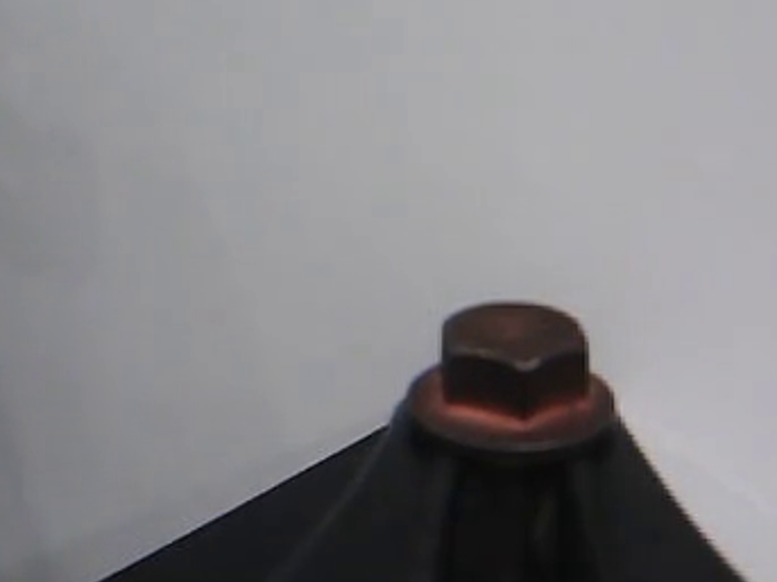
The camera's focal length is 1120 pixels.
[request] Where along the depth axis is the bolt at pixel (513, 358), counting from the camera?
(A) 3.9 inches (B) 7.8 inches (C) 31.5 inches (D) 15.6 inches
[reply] A
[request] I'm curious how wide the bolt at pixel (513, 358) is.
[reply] 0.5 inches.
